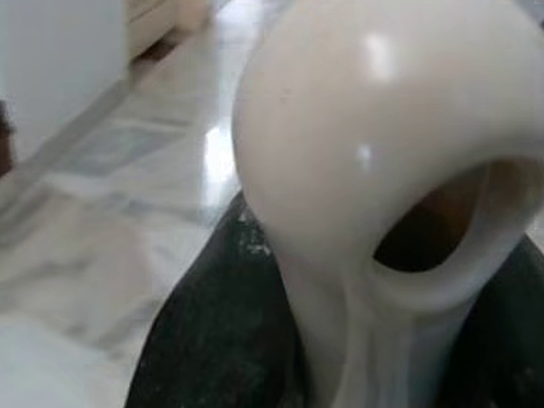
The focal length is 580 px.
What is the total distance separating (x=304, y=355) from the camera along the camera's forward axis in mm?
66

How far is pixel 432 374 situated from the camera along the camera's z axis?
0.230ft

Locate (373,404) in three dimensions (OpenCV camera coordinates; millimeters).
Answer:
(13, 25, 72)

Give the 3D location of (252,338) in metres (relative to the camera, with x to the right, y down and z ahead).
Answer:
(-0.002, 0.014, 0.061)

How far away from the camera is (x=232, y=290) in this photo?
6.5cm

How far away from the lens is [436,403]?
0.083m

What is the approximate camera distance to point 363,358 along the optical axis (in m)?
0.064

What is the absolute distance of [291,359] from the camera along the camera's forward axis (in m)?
0.063

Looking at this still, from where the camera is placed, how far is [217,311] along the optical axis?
0.207ft

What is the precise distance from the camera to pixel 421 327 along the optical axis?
61mm

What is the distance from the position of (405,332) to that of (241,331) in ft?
0.057

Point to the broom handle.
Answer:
(401, 190)
